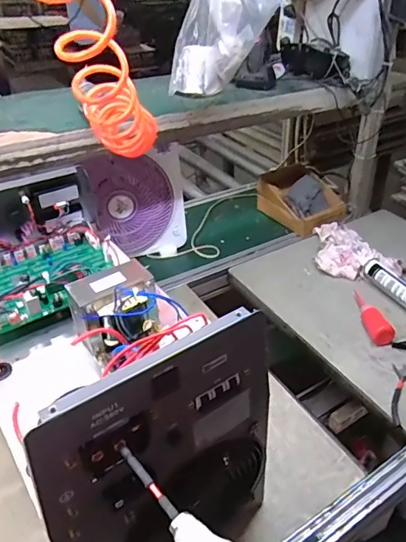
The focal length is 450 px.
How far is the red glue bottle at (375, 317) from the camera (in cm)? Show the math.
Edge pixels: (354, 293), (393, 341)
True size ~ 13.9 cm
Apparent size = sqrt((393 - 354)**2 + (341 - 293)**2) = 62 px
Depth = focal length * true size / apparent size = 450 * 13.9 / 62 = 100.9 cm
